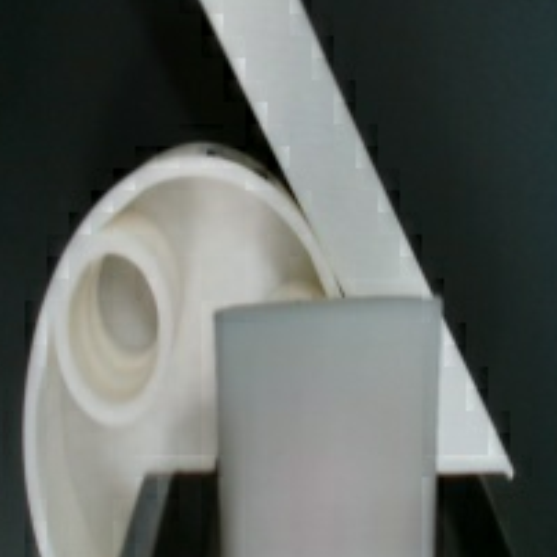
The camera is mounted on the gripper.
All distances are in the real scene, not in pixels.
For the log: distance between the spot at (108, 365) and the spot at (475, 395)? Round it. 5 inches
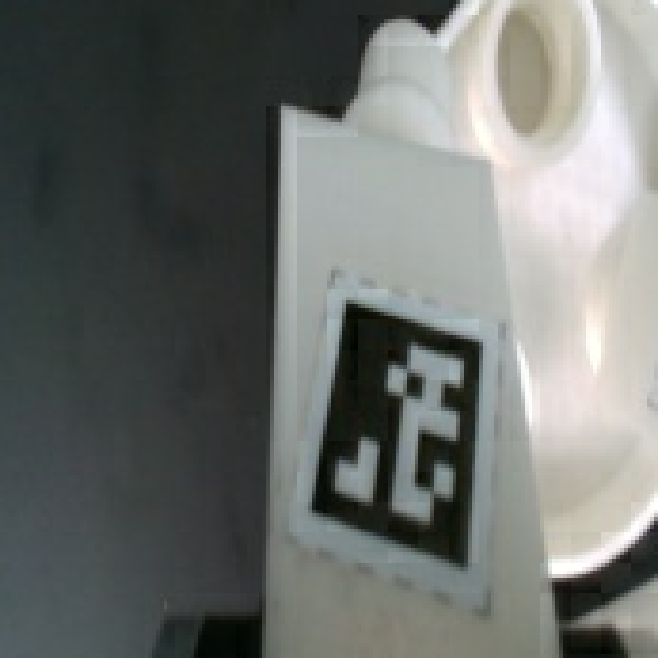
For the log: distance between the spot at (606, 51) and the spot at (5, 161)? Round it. 7 inches
